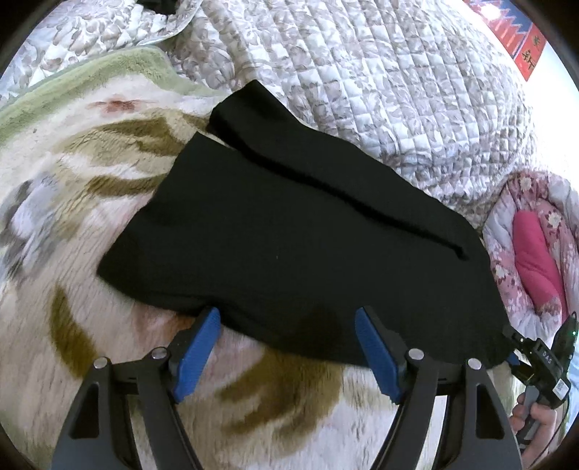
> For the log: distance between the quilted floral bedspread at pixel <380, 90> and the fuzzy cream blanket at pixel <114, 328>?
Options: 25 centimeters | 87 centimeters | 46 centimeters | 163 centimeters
46 centimeters
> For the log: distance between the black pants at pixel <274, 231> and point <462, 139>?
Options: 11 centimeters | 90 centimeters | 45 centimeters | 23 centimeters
45 centimeters
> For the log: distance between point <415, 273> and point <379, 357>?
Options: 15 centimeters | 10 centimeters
15 centimeters
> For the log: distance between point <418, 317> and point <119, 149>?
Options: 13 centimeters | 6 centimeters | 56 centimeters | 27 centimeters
27 centimeters
